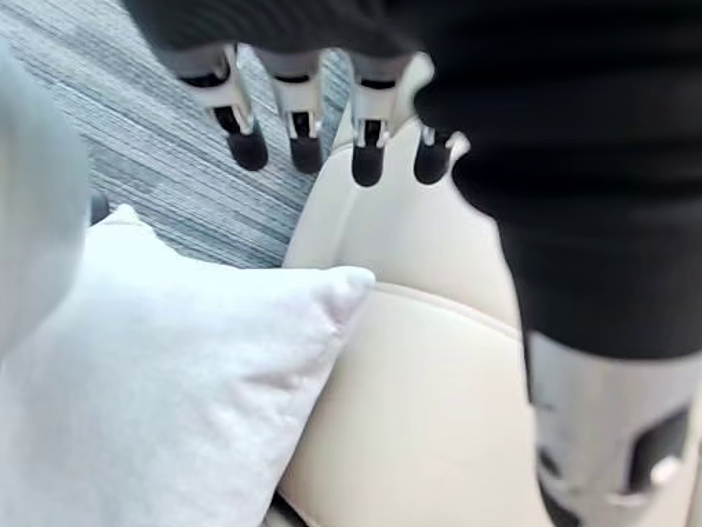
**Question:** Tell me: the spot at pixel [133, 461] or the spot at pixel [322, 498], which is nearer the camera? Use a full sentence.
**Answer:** In the comparison between the spot at pixel [133, 461] and the spot at pixel [322, 498], the closer to the camera is the spot at pixel [133, 461].

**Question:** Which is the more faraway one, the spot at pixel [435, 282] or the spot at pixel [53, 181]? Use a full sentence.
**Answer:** Between the spot at pixel [435, 282] and the spot at pixel [53, 181], the one lying at greater depth is the spot at pixel [435, 282].

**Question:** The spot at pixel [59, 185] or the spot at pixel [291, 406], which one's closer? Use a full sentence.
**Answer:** Between the spot at pixel [291, 406] and the spot at pixel [59, 185], the one more in the foreground is the spot at pixel [59, 185].

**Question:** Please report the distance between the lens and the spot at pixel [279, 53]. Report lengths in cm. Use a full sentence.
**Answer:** From the look of it, the spot at pixel [279, 53] is 8.0 cm from the camera.

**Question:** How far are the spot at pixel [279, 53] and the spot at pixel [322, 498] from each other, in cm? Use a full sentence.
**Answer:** The spot at pixel [279, 53] and the spot at pixel [322, 498] are 29.8 cm apart.

